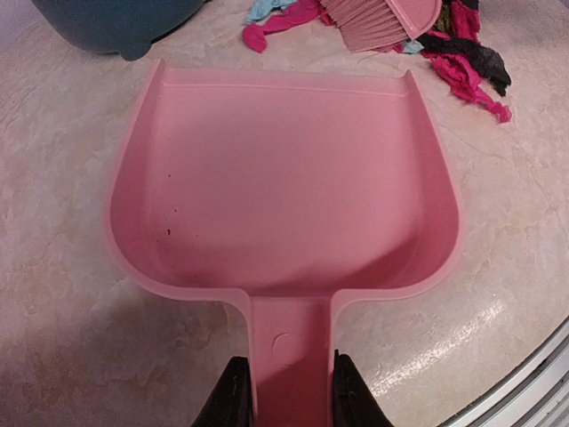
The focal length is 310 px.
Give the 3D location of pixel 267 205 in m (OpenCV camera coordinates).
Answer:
(-0.008, -0.004, 0.139)

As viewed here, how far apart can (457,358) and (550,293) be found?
0.105 metres

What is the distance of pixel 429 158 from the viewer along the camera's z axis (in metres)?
0.137

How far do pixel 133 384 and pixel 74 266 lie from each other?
0.350ft

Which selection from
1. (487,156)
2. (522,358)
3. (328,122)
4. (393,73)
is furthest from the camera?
(393,73)

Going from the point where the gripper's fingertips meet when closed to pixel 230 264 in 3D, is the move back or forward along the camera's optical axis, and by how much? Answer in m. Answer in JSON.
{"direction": "forward", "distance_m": 0.037}

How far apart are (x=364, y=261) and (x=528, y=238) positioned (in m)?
0.181

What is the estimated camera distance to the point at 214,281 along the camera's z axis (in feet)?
0.420

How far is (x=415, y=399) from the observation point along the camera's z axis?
174 mm

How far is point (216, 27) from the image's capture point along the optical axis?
0.290 metres

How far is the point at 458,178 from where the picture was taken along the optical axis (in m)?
0.223

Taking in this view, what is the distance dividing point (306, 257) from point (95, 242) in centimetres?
18.4

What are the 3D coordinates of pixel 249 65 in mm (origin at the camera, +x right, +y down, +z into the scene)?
(-33, -138, 268)

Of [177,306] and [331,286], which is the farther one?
[177,306]

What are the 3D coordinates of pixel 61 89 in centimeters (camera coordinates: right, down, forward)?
(-26.1, -14.5, 28.2)

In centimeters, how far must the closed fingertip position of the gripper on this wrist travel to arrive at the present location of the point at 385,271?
6.0

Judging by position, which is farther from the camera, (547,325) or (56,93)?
(56,93)

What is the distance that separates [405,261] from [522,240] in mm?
159

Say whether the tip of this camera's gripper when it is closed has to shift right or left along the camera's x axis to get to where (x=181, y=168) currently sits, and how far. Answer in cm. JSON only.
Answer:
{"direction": "left", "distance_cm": 5.0}

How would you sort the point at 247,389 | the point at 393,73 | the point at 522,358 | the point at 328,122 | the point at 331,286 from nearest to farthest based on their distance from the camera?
the point at 247,389 → the point at 331,286 → the point at 328,122 → the point at 522,358 → the point at 393,73

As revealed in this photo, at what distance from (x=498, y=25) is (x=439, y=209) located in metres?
0.357

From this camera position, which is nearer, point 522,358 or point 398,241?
point 398,241

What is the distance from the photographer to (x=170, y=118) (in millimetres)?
149

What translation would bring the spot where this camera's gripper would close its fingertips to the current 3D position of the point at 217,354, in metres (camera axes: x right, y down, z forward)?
(-0.047, 0.043, 0.098)

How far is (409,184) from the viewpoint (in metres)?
0.141

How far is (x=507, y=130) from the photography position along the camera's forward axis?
236 millimetres

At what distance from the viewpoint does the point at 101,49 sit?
10.23 inches
